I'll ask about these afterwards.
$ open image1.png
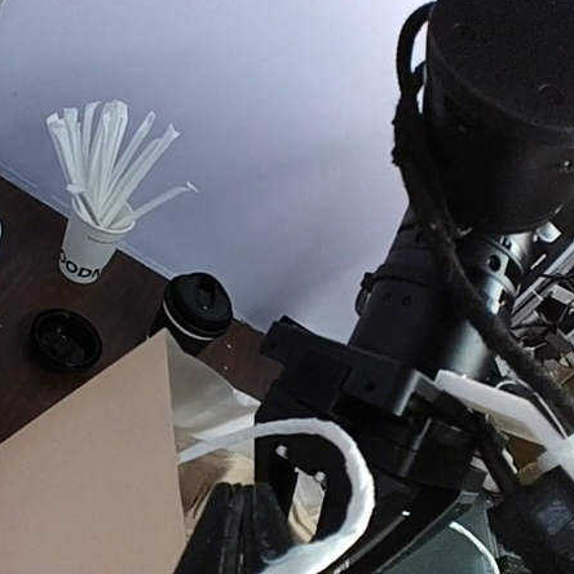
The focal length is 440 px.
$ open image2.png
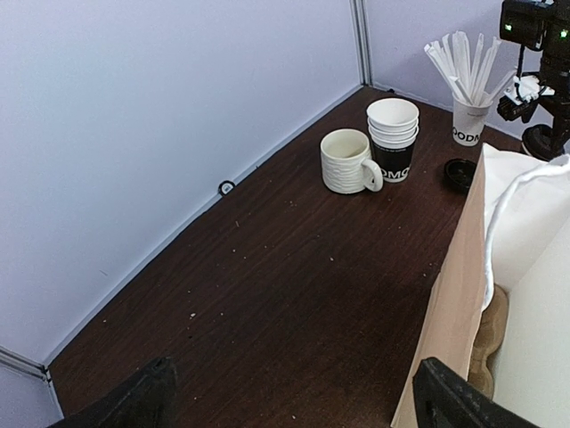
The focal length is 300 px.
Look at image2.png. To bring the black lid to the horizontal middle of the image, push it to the left.
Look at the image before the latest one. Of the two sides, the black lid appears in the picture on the left.
